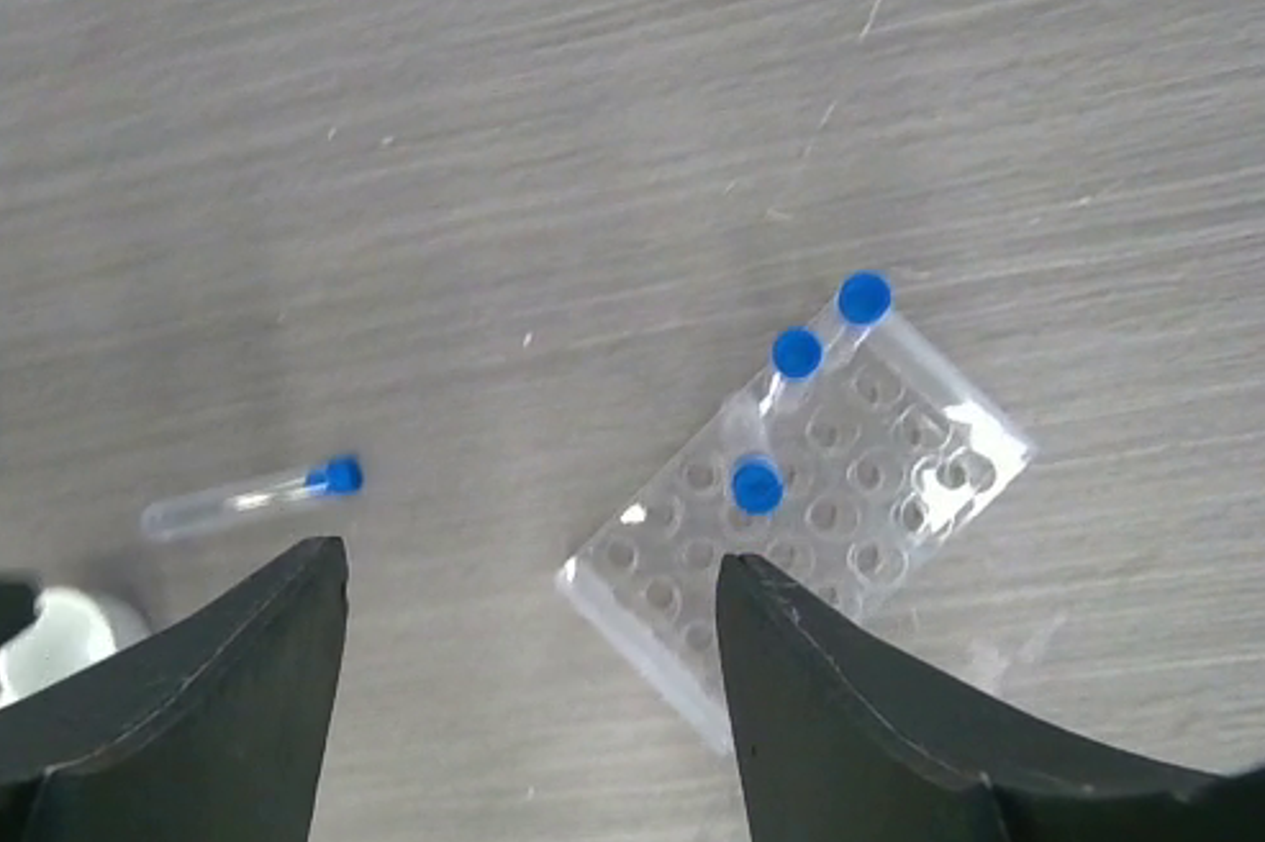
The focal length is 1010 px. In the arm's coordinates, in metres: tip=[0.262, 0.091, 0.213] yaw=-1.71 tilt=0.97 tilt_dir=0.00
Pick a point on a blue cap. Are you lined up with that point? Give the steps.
Blue cap: pixel (863, 299)
Where the gripper would land if it went straight down: (648, 555)
Error right in the picture ≈ 0.061 m
Error up in the picture ≈ 0.066 m
Picture right, in the arm's axes = (cos(yaw), sin(yaw)) = (cos(-1.71), sin(-1.71)) = (-0.139, -0.990)
Picture up, in the arm's axes = (-sin(yaw), cos(yaw)) = (0.990, -0.139)
Move = error right · picture right + error up · picture up = 0.061 · (-0.139, -0.990) + 0.066 · (0.990, -0.139) = (0.057, -0.070) m
Target = tip + move = (0.262, 0.091) + (0.057, -0.070) = (0.319, 0.021) m
Distance to move = √(0.057² + (-0.070)²) = 0.090 m
Lined up (within 0.02 m)? 0.090 ≥ 0.02, so no
